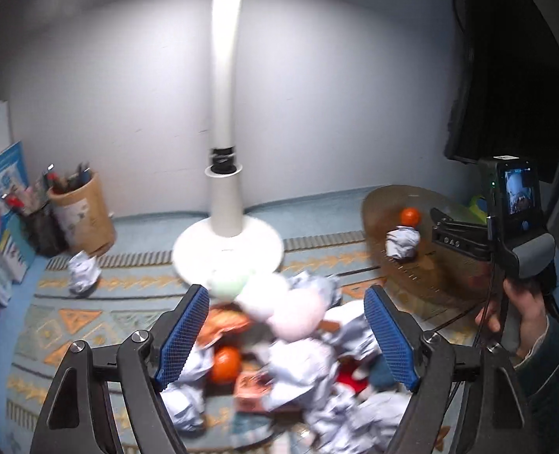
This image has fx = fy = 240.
Depth check: which is nearer the camera, the surface at (460, 87) or the surface at (169, 360)?
1) the surface at (460, 87)
2) the surface at (169, 360)
2) the surface at (169, 360)
When you look at this picture and think about how far things are from the camera, which would you say is nearer, the surface at (271, 185) or the surface at (225, 93)?
1) the surface at (225, 93)
2) the surface at (271, 185)
1) the surface at (225, 93)
Compute the depth of the surface at (291, 66) in camera coordinates.
1) 14.4 cm
2) 62.3 cm
3) 30.0 cm
4) 129.6 cm
3) 30.0 cm
How distant is the surface at (460, 87) from the surface at (291, 66)?
1) 28.6 cm
2) 8.5 cm
3) 15.6 cm
4) 52.3 cm
1) 28.6 cm
What's the camera's distance to the surface at (301, 276)?
1) 38.3 cm
2) 25.8 cm
2) 25.8 cm
If I drew a straight line from the surface at (225, 93) to the surface at (144, 314), how long would it be?
1) 28.4 cm
2) 17.2 cm
1) 28.4 cm
distance camera the surface at (144, 314)
1) 25.4 cm
2) 86.4 cm
3) 57.4 cm
4) 38.2 cm
1) 25.4 cm
